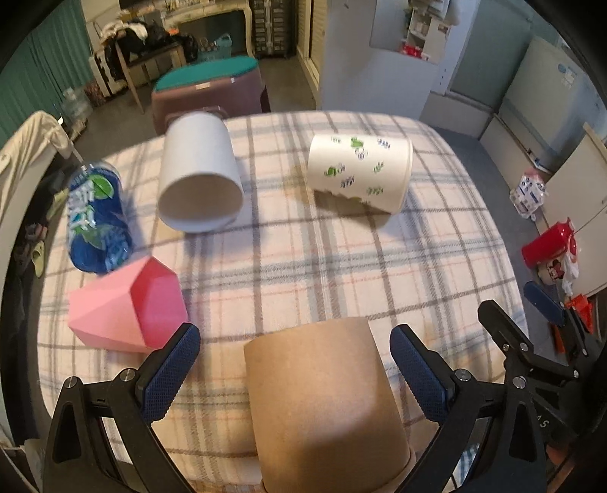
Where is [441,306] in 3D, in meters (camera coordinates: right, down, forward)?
(0.126, 0.040, 0.170)

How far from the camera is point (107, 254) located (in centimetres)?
18.4

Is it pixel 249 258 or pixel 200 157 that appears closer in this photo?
pixel 200 157

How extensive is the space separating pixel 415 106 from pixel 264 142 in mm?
1235

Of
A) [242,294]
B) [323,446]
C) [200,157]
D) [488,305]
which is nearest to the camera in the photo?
[323,446]

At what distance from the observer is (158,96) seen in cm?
44.0

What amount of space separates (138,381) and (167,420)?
11.8 cm

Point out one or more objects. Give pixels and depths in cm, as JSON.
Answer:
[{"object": "pink faceted cup", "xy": [129, 303], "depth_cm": 10.6}, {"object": "plain white cup", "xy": [199, 171], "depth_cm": 13.9}, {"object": "brown paper cup", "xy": [323, 405], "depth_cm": 8.1}, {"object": "plaid tablecloth", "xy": [303, 266], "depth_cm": 18.5}, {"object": "teal-topped stool", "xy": [208, 87], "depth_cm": 43.7}, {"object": "blue can", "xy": [97, 217], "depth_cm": 13.7}]

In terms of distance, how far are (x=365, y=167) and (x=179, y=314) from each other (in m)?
0.179

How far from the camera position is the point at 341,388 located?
0.085 metres

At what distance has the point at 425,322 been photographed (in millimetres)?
165

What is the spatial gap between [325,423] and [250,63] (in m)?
0.735

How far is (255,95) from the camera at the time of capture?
51.5cm

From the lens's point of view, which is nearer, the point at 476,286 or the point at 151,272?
the point at 151,272

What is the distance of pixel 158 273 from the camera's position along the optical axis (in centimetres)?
14.6

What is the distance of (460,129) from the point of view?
3.547 feet

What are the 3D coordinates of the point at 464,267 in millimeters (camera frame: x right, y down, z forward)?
(165, 7, 184)

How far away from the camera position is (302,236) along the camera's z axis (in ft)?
0.642
